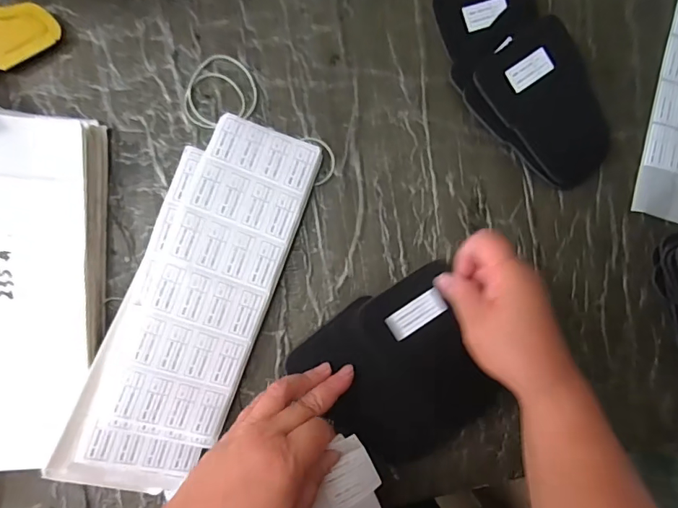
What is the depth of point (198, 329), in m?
0.35
